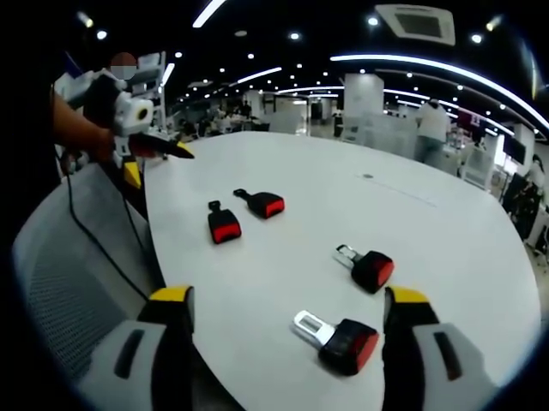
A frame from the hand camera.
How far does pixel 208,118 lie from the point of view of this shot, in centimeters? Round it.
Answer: Approximately 528 centimeters
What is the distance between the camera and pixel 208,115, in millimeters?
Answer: Approximately 5334 millimeters
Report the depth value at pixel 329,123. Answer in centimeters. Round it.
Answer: Approximately 506 centimeters
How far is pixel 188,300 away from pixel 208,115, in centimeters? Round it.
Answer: Approximately 668 centimeters
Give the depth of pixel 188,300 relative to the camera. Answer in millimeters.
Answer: Approximately 89 millimeters
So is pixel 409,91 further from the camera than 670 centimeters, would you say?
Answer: No
